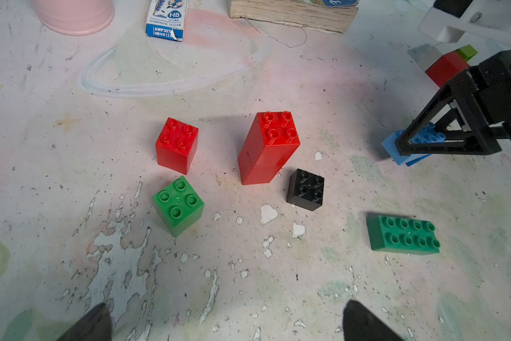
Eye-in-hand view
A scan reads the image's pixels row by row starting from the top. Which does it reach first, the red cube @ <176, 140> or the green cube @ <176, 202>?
The red cube

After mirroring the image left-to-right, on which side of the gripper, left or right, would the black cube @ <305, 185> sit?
Left

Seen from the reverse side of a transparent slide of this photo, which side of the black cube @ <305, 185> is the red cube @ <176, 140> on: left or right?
Right

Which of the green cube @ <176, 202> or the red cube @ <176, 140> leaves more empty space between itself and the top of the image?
The green cube

